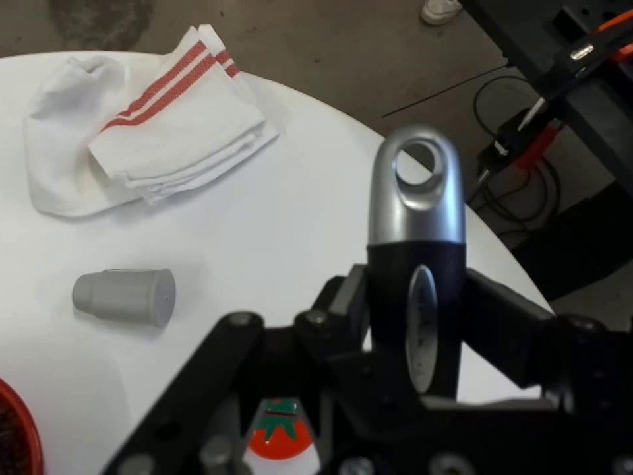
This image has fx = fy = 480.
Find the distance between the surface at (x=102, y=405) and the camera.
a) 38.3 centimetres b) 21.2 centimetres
a) 38.3 centimetres
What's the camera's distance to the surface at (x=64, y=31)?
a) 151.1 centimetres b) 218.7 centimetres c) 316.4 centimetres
a) 151.1 centimetres
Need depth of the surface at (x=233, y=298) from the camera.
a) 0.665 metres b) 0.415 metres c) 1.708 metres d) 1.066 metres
b) 0.415 metres
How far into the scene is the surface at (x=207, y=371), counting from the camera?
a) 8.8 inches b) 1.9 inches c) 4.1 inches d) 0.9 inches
c) 4.1 inches
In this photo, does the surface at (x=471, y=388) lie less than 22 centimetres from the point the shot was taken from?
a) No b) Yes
a) No
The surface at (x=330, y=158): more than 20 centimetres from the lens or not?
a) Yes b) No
a) Yes
